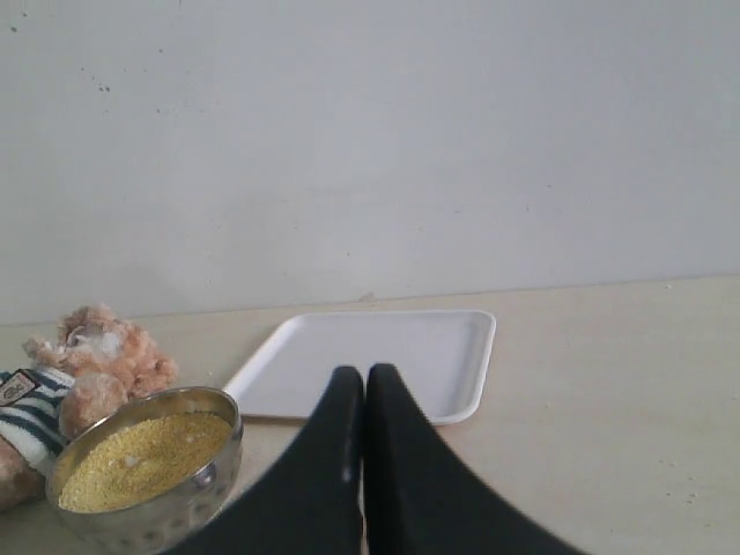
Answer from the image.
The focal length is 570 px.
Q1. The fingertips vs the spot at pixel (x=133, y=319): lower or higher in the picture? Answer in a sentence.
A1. In the picture, the fingertips appear lower than the spot at pixel (x=133, y=319).

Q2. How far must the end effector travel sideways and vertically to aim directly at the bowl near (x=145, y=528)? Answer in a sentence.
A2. The lateral and vertical move bringing the gripper in line with the bowl is 143 millimetres to the left and 229 millimetres down.

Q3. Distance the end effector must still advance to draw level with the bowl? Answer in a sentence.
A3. The along-axis distance from the fingertips to the bowl works out to 191 millimetres.

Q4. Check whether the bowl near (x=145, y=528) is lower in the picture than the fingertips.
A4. Yes.

